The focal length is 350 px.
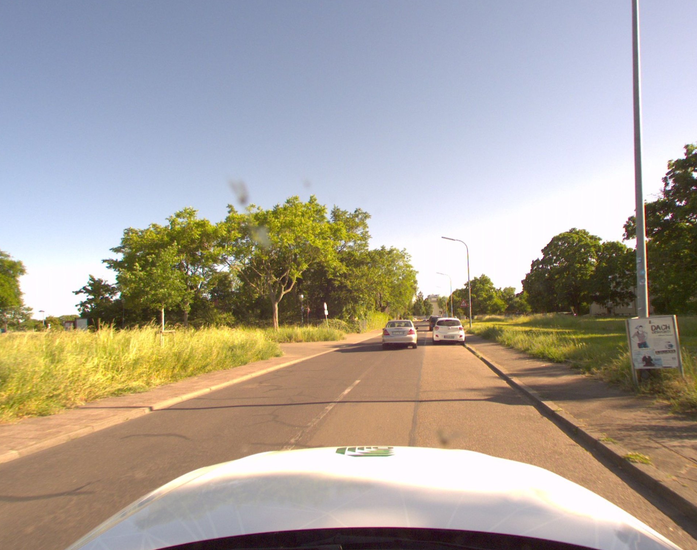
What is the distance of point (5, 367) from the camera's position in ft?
22.9

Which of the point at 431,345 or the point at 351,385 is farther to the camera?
the point at 431,345

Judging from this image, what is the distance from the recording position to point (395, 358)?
13.1 metres

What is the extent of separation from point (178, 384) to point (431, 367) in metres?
7.08

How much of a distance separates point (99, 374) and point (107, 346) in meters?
3.20

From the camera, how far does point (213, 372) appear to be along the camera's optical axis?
1105 centimetres

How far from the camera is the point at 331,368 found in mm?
11109

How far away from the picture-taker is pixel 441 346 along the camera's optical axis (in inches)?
724

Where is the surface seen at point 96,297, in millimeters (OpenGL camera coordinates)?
(-25853, -2393, -37311)

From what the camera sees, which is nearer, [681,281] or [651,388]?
[651,388]

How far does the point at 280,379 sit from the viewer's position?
380 inches

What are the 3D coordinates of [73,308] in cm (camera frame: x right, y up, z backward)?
(-2974, -369, -3918)

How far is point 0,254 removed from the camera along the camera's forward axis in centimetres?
2915

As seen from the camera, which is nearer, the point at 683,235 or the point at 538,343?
the point at 538,343

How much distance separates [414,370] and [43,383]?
8.43 meters

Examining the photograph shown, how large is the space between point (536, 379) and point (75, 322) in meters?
43.4

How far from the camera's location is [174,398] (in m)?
7.37

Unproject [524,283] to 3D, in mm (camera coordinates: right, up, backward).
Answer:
(34898, -1748, -69264)

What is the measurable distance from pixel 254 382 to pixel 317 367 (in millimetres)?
2959

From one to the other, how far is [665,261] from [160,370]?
28.0 metres

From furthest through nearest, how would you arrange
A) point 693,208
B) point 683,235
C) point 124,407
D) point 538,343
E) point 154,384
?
point 683,235 > point 693,208 > point 538,343 > point 154,384 > point 124,407

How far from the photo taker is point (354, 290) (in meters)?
36.4

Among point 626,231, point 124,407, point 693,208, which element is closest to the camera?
point 124,407
